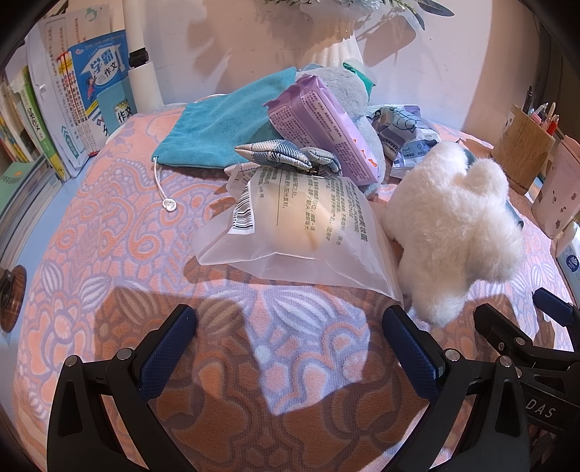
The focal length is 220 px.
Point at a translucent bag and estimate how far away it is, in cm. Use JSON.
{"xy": [290, 232], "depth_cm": 8.6}
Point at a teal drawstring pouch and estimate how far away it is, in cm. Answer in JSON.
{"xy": [225, 127], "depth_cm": 16.5}
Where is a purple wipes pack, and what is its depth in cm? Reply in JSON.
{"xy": [323, 127], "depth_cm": 10.9}
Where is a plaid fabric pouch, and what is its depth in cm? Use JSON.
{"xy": [286, 156], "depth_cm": 9.2}
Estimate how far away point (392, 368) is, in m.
0.088
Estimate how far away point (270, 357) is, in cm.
9.4
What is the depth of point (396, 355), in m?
0.085
